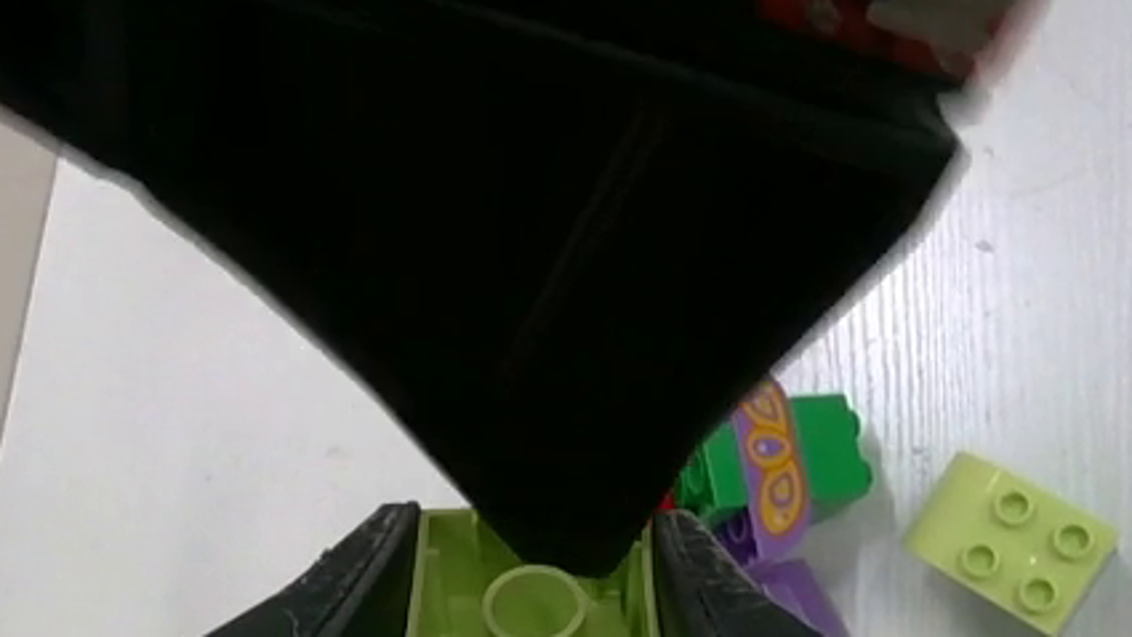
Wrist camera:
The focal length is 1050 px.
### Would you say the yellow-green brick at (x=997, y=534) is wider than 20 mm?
yes

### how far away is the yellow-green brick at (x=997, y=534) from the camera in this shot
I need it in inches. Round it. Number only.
11

